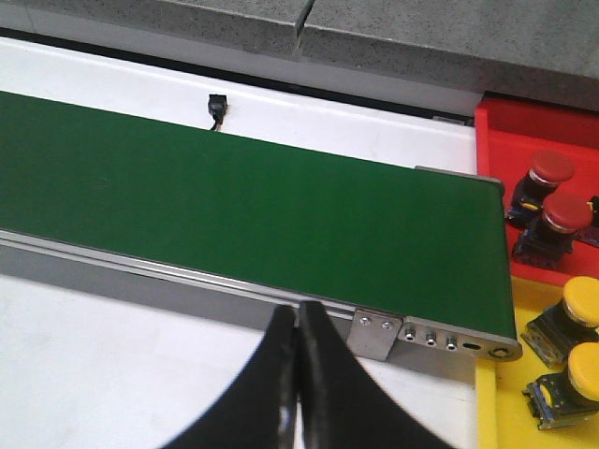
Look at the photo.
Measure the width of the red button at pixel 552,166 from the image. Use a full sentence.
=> A gripper closing on the red button at pixel 552,166 needs an opening of about 3.7 cm.
